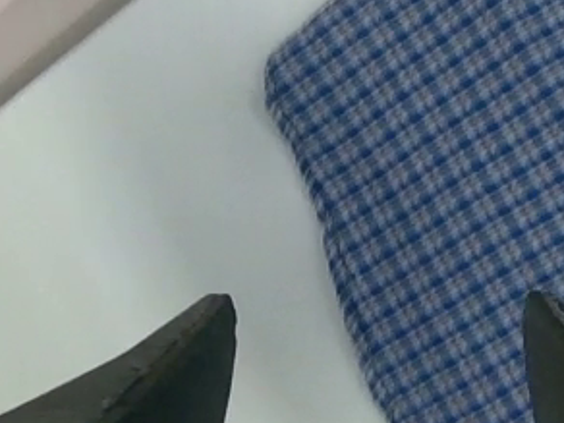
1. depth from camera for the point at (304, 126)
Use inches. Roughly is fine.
Relative to the camera, the point at (304, 126) sits at a depth of 9in.
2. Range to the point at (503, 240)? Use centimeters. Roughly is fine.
Seen from the camera, the point at (503, 240) lies at a depth of 21cm.
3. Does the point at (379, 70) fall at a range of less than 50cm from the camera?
yep
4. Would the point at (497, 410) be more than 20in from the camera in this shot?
nope
